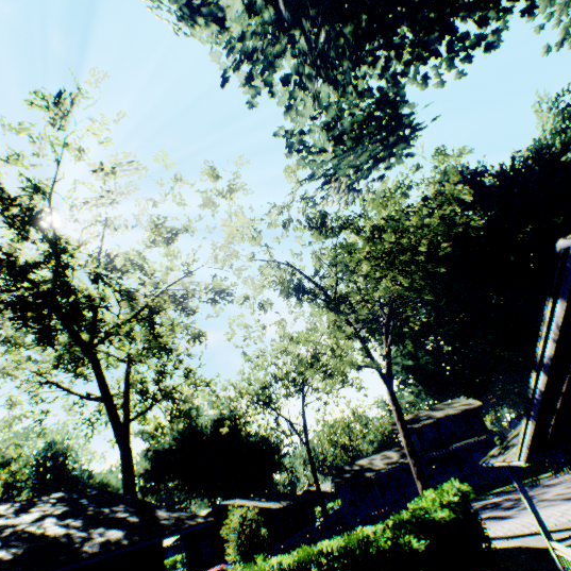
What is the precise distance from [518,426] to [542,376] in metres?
7.78

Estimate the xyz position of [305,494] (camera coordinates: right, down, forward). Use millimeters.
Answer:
(3297, 32669, 51881)

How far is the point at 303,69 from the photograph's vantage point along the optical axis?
518 centimetres

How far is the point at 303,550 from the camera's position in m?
16.6

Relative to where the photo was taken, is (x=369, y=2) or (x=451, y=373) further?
(x=451, y=373)

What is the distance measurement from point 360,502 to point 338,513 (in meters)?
9.86

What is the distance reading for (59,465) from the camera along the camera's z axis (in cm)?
7817

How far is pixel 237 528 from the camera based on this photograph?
2089cm

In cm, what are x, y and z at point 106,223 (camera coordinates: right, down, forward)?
(-764, -263, 1511)

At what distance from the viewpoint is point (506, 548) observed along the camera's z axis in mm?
14312

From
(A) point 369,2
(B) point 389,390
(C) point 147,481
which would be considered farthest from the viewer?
(C) point 147,481

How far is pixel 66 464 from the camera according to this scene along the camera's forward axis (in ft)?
258

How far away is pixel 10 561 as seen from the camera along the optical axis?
635 cm

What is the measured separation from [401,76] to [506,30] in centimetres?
276

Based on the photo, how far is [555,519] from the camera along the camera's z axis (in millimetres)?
15809

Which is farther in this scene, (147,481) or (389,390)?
(147,481)

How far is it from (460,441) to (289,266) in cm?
3174

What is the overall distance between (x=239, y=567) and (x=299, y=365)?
11022 mm

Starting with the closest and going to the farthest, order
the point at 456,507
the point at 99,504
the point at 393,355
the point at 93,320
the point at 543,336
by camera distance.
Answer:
the point at 543,336
the point at 99,504
the point at 456,507
the point at 93,320
the point at 393,355

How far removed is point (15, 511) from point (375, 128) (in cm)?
1423

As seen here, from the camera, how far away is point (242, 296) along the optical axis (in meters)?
23.8

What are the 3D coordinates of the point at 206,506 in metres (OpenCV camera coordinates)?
(-14.67, 41.89, 63.77)
